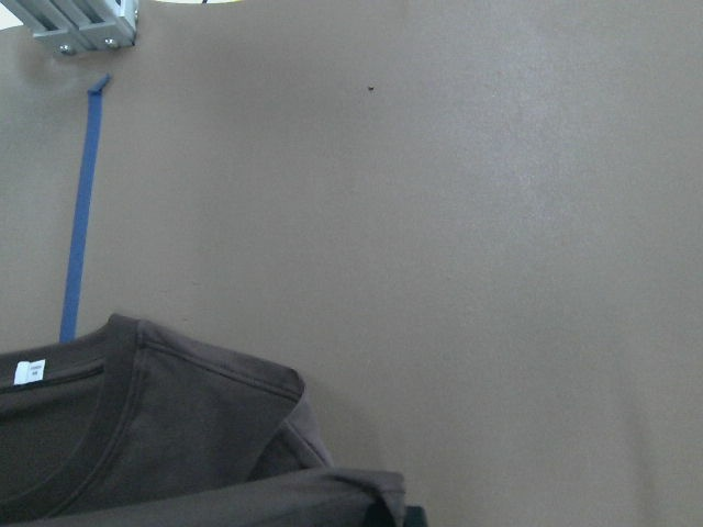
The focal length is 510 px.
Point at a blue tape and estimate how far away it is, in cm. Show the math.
Location: (74, 275)
Opposite edges: (64, 342), (99, 82)
Apparent size = √((99 - 64)² + (342 - 82)²) = 262 px
Real size ≈ 17.4 cm
Distance from the camera = focal length × real size / apparent size = 510 × 17.4 / 262 = 33.9 cm
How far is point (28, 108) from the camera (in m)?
0.35
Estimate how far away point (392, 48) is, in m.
0.32
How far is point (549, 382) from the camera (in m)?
0.26
